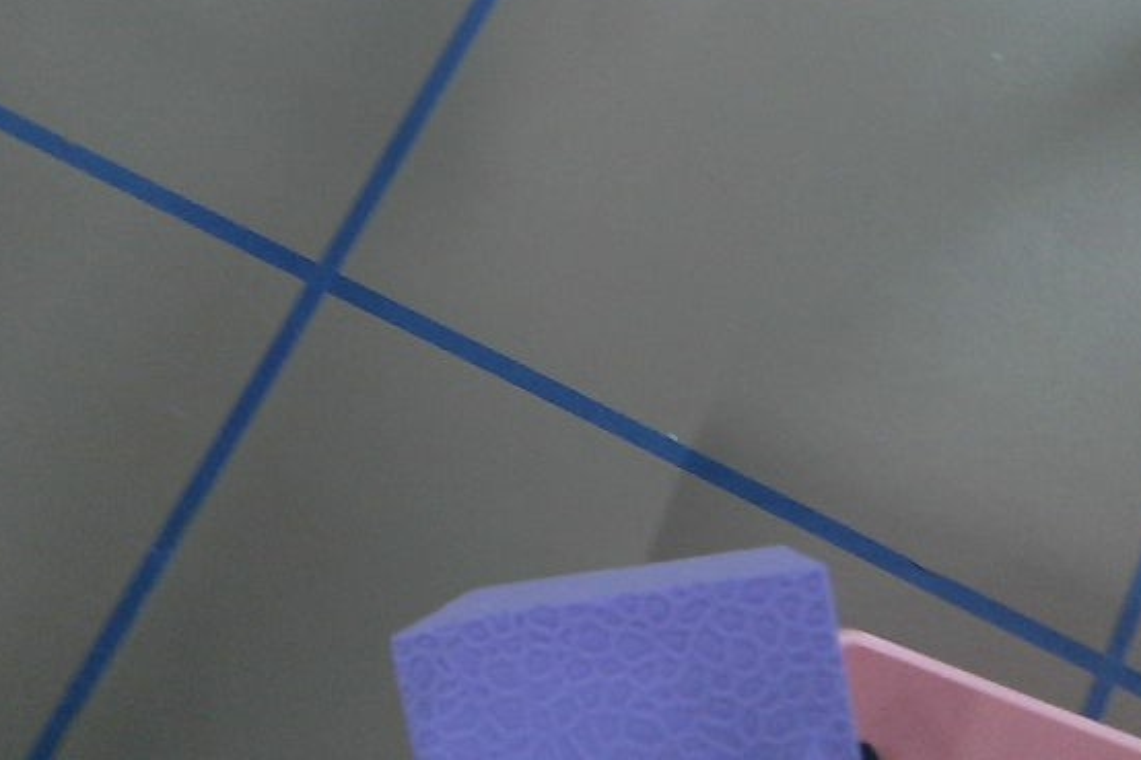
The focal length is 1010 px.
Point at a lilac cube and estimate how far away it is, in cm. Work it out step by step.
Position in the image: (705, 658)
Edges: (394, 653), (839, 653)
Apparent size = 839 - 394 = 445 px
True size: about 6.0 cm
Depth = focal length * true size / apparent size = 1010 * 6.0 / 445 = 13.6 cm
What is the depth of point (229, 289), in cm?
43.9
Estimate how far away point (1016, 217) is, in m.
0.48
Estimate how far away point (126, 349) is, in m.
0.43
